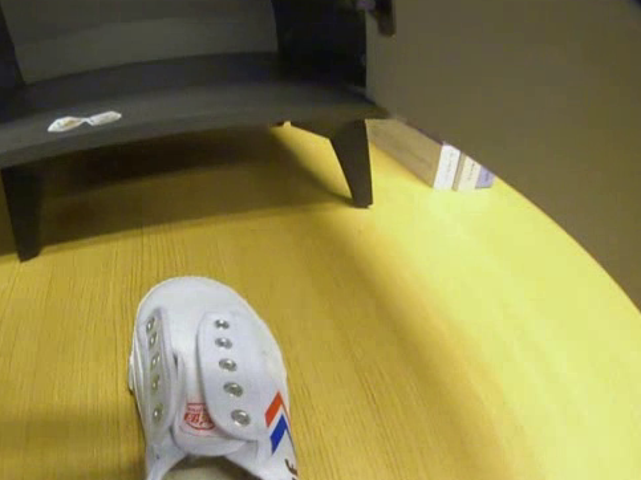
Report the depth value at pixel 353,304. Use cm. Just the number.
32.9

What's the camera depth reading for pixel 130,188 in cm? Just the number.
43.4

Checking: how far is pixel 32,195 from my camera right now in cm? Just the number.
31.7

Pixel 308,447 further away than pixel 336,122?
no

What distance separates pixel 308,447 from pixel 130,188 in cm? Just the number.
35.1

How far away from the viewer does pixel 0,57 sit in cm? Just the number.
34.2

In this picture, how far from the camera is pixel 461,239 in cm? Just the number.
43.3

